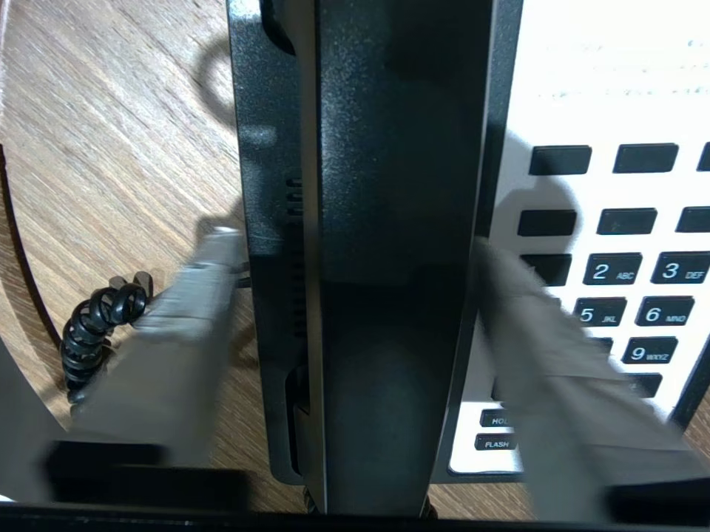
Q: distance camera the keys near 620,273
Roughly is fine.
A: Somewhere near 6 inches.
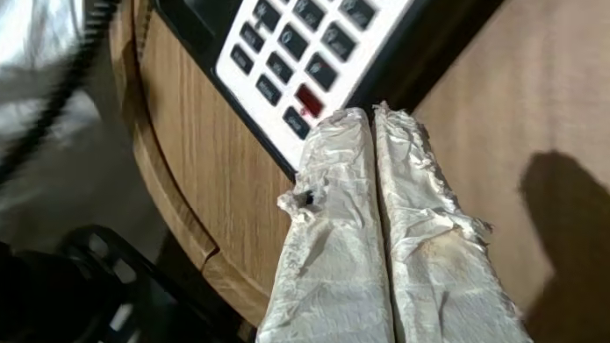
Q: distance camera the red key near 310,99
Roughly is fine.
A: Somewhere near 9 inches.
